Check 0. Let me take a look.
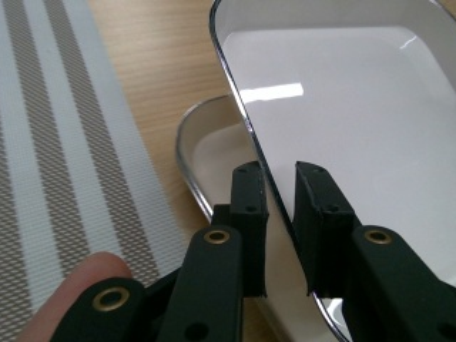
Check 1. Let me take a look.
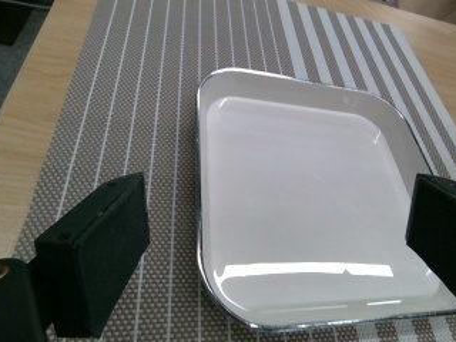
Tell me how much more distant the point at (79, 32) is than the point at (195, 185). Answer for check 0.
Approximately 2.2 inches.
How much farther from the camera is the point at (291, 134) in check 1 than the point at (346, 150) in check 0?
1.4 inches.
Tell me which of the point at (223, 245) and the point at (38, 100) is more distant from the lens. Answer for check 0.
The point at (38, 100).
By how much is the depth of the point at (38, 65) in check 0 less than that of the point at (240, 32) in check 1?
2.7 inches.
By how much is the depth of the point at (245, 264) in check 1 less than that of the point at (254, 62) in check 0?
1.0 inches.
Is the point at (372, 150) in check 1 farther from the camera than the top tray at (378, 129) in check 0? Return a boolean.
True
